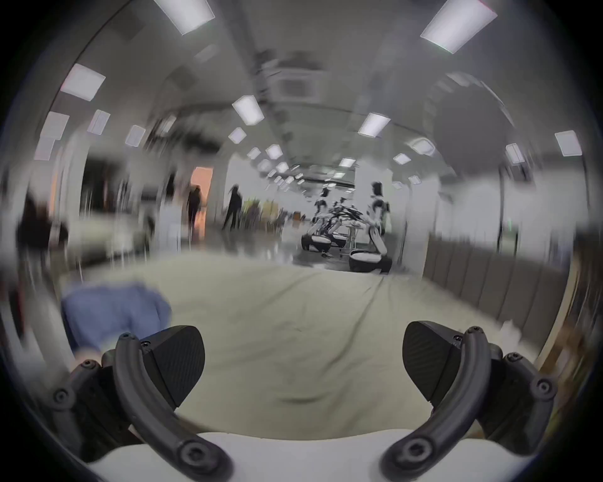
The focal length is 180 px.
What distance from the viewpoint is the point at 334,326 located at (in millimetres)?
556

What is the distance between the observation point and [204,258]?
1277mm

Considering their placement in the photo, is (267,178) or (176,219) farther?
(267,178)

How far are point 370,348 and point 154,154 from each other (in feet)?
30.00

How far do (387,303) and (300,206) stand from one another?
789.1cm

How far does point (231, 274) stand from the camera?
39.29 inches

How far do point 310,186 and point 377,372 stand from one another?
330.91 inches

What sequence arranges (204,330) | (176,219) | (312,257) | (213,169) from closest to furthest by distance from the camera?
(204,330) → (176,219) → (312,257) → (213,169)

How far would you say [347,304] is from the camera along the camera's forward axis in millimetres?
723

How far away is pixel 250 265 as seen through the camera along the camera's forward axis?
1.22 metres

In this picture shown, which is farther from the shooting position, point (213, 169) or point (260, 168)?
point (260, 168)

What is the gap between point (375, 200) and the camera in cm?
264.9

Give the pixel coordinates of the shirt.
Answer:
(111,309)

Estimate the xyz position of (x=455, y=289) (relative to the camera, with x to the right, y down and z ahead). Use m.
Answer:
(0.955, 0.299, 0.807)

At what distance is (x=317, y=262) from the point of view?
3.51 meters

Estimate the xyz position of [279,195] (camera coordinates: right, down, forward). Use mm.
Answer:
(-1047, -2195, 8460)

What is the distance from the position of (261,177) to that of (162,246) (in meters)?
6.95

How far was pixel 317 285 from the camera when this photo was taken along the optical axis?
0.95 meters
